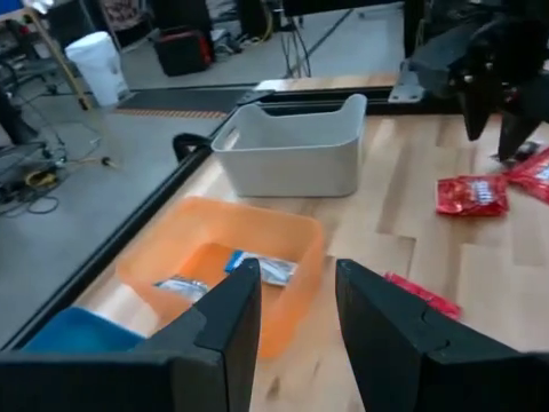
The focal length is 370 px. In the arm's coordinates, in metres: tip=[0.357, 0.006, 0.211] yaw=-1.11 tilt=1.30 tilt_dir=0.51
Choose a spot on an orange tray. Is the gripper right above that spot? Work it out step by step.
Orange tray: at (209, 228)
Spot straight below the gripper: below the image
Offset right in the image ≈ -0.117 m
Offset up in the image ≈ 0.278 m
Image right, in the arm's axes = (cos(yaw), sin(yaw)) = (cos(-1.11), sin(-1.11)) = (0.445, -0.896)
Image up, in the arm's axes = (-sin(yaw), cos(yaw)) = (0.896, 0.445)
Move = offset right × image right + offset up × image up = -0.117 × (0.445, -0.896) + 0.278 × (0.896, 0.445) = (0.197, 0.229) m
Target = tip + move = (0.357, 0.006) + (0.197, 0.229) = (0.554, 0.235) m
Distance to move = √(0.197² + 0.229²) = 0.302 m
Lined up (within 0.02 m)? 0.302 ≥ 0.02, so no
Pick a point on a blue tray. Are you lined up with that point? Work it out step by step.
Blue tray: at (77, 332)
Spot straight below the gripper: below the image
Offset right in the image ≈ -0.224 m
Offset up in the image ≈ 0.135 m
Image right, in the arm's axes = (cos(yaw), sin(yaw)) = (cos(-1.11), sin(-1.11)) = (0.445, -0.896)
Image up, in the arm's axes = (-sin(yaw), cos(yaw)) = (0.896, 0.445)
Move = offset right × image right + offset up × image up = -0.224 × (0.445, -0.896) + 0.135 × (0.896, 0.445) = (0.021, 0.261) m
Target = tip + move = (0.357, 0.006) + (0.021, 0.261) = (0.378, 0.267) m
Distance to move = √(0.021² + 0.261²) = 0.262 m
Lined up (within 0.02 m)? 0.262 ≥ 0.02, so no
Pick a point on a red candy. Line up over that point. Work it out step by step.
Red candy: at (471, 195)
Spot straight below the gripper: below the image
Offset right in the image ≈ 0.186 m
Offset up in the image ≈ 0.265 m
Image right, in the arm's axes = (cos(yaw), sin(yaw)) = (cos(-1.11), sin(-1.11)) = (0.445, -0.896)
Image up, in the arm's axes = (-sin(yaw), cos(yaw)) = (0.896, 0.445)
Move = offset right × image right + offset up × image up = 0.186 × (0.445, -0.896) + 0.265 × (0.896, 0.445) = (0.320, -0.049) m
Target = tip + move = (0.357, 0.006) + (0.320, -0.049) = (0.677, -0.043) m
Distance to move = √(0.320² + (-0.049)²) = 0.324 m
Lined up before moving (within 0.02 m)? 0.324 ≥ 0.02, so no
